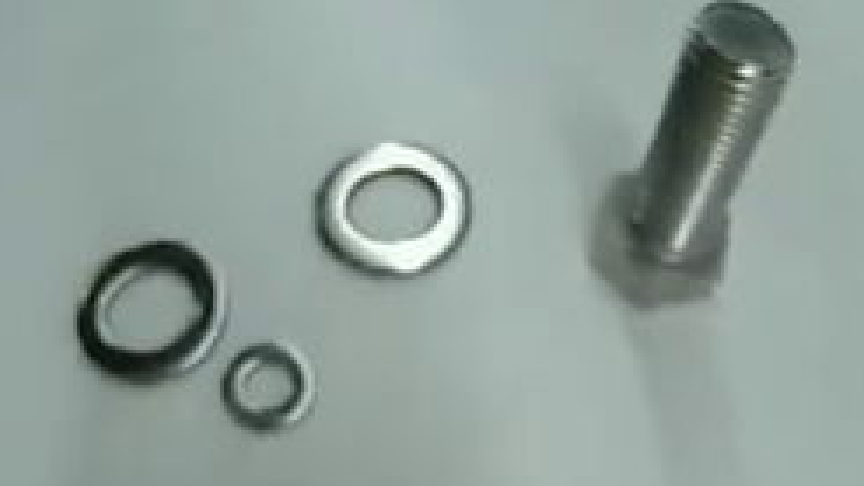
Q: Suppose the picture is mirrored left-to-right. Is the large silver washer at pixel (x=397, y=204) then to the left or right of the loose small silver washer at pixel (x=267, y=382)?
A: left
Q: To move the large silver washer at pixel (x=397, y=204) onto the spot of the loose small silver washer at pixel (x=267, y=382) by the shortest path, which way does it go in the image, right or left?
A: left
